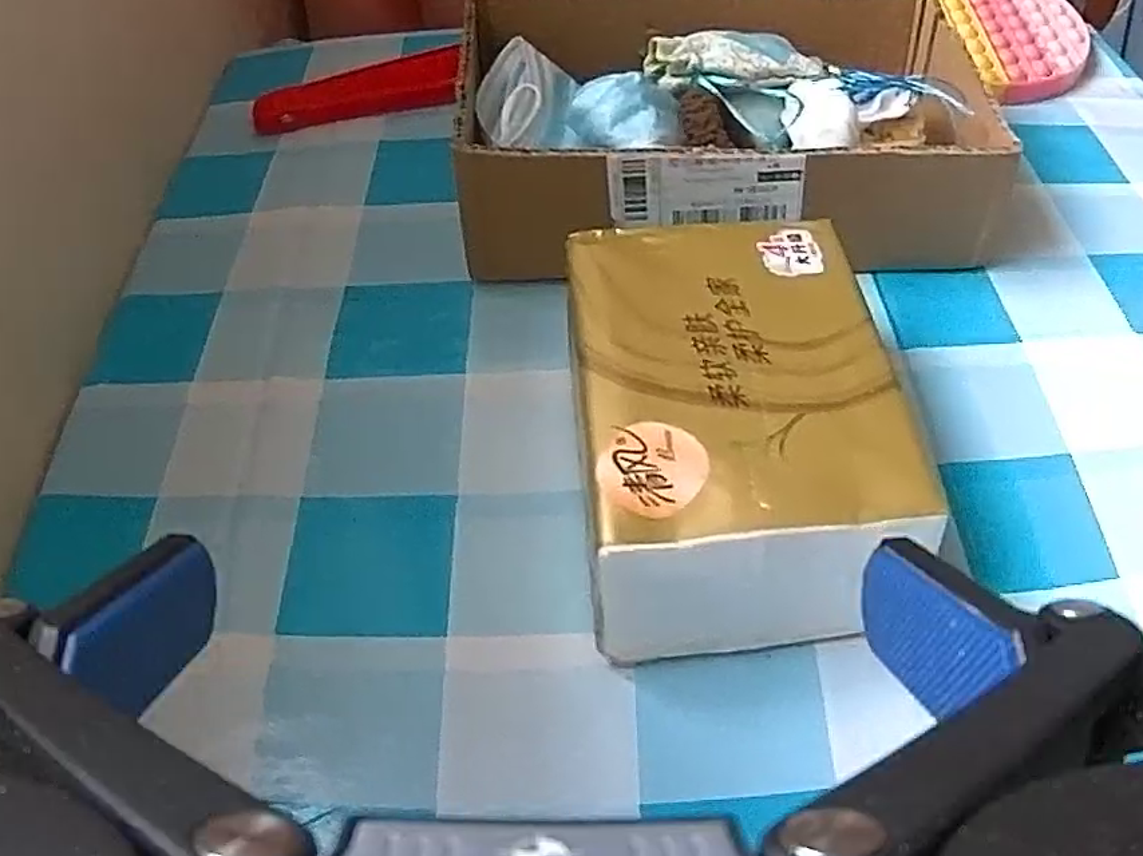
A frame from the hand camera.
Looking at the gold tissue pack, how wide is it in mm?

95 mm.

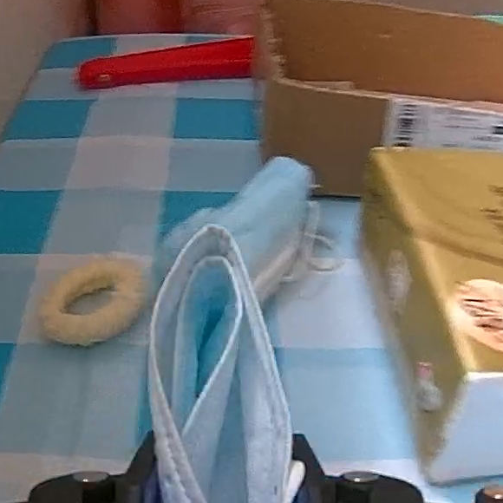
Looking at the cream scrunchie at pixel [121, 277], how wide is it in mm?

46 mm.

